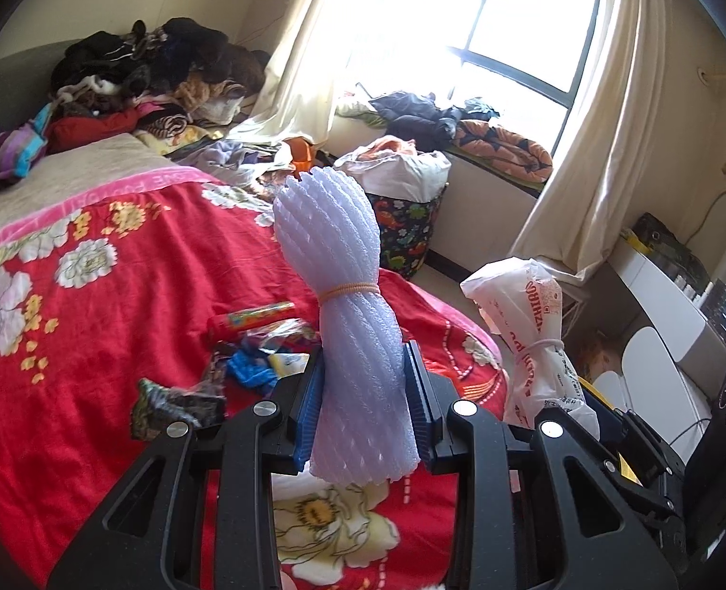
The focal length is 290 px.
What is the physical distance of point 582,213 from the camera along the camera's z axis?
3.358 feet

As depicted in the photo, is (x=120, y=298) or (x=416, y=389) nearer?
(x=416, y=389)

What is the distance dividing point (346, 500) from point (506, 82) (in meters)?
2.426

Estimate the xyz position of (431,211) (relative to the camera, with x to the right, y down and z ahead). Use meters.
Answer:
(0.304, -0.366, 1.238)

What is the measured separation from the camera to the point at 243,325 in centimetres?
25.8

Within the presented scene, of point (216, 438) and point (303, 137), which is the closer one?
point (216, 438)

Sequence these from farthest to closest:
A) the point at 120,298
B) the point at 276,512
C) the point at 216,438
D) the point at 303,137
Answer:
the point at 303,137, the point at 120,298, the point at 276,512, the point at 216,438

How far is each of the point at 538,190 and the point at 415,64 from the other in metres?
1.475

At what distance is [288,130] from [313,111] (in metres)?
0.205

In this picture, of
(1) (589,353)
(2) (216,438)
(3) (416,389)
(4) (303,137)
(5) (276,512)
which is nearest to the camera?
(2) (216,438)

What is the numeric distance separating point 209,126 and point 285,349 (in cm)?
161.3

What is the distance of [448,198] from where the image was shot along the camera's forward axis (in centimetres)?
145.6

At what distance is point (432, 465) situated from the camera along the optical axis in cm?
6.7

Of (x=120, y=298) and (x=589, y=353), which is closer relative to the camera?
(x=120, y=298)

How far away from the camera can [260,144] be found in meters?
1.316

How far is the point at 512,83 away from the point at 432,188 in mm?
1391

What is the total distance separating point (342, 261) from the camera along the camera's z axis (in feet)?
0.399

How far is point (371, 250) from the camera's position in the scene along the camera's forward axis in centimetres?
12.9

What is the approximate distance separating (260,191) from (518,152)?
128.6 cm

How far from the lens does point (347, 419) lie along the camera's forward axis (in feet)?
0.343

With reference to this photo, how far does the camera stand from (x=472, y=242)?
1503 millimetres

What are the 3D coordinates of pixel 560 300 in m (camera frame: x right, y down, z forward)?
(0.131, 0.005, 0.164)

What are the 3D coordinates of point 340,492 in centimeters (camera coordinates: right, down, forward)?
(-1.8, 15.6, 19.4)
